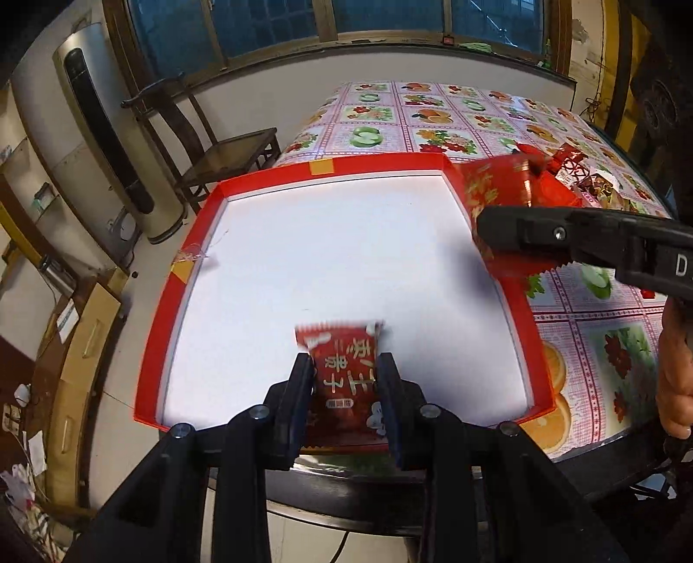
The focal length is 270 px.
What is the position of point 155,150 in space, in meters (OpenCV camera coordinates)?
(-1.269, -0.939, 1.264)

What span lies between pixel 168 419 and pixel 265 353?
9.6 cm

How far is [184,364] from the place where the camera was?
17.4 cm

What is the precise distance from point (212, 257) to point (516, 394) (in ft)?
0.910

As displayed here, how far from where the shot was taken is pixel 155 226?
1.498m

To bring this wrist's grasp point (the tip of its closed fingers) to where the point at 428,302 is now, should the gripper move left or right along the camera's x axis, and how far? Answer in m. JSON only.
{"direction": "right", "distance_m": 0.059}

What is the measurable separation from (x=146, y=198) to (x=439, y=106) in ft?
5.790

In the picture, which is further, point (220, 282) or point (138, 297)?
point (138, 297)

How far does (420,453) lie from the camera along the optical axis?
0.064 m

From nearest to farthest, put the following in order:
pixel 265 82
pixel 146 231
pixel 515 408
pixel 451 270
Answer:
1. pixel 515 408
2. pixel 451 270
3. pixel 265 82
4. pixel 146 231

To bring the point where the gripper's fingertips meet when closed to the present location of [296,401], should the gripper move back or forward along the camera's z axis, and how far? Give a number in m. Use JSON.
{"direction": "back", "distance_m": 0.043}

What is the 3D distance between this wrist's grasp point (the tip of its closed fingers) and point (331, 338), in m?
0.013

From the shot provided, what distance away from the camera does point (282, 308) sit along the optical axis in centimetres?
19.3

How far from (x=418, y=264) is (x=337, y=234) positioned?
0.249ft

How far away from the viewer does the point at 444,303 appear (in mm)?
179

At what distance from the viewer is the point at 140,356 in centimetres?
107.1

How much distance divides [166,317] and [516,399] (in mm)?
261

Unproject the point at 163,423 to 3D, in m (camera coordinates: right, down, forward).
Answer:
(-0.135, 0.099, 0.145)

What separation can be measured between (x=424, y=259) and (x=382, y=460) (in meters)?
0.149

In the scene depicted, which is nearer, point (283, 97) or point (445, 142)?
point (445, 142)

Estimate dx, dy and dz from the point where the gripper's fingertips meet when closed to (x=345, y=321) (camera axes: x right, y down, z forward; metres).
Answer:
(0.001, -0.014, 0.050)

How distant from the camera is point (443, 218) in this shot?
8.96 inches

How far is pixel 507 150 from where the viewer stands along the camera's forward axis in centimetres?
32.4

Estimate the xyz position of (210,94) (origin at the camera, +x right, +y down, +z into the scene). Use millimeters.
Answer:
(-811, -1185, 1122)

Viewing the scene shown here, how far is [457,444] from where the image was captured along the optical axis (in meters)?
0.061

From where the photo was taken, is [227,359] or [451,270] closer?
[227,359]

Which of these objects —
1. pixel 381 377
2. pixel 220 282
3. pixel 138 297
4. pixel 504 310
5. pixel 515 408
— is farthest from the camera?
pixel 138 297
